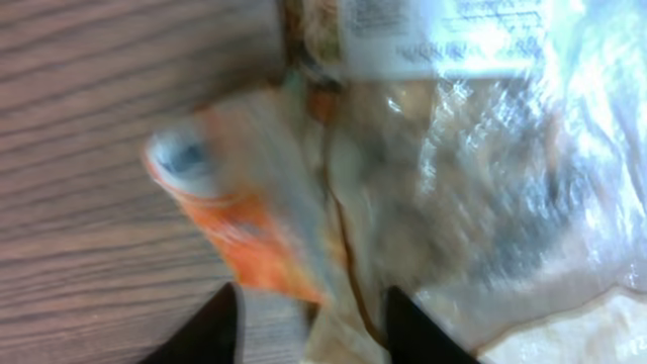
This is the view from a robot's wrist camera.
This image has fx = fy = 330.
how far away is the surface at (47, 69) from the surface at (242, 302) 13.1 centimeters
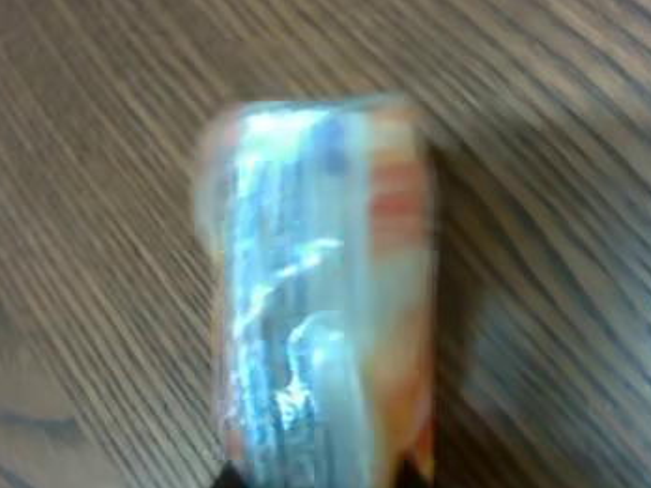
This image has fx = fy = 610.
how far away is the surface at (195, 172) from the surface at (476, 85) 6.5 centimeters
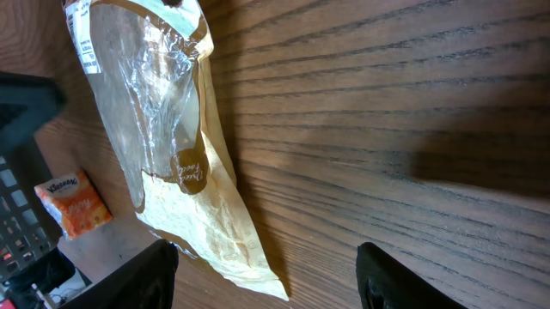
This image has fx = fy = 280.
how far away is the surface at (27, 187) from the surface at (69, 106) 25.4 centimeters
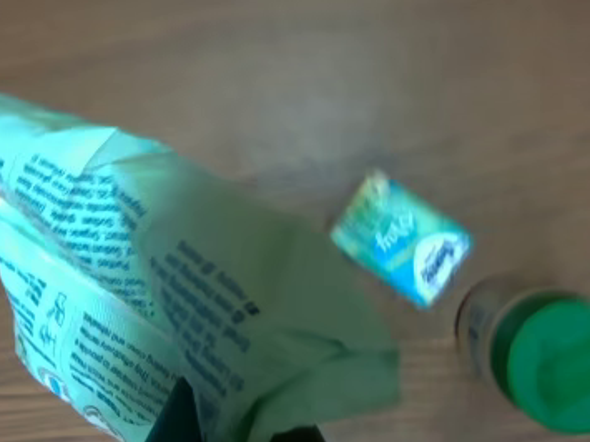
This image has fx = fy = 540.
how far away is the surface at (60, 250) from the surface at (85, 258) 0.9 centimeters
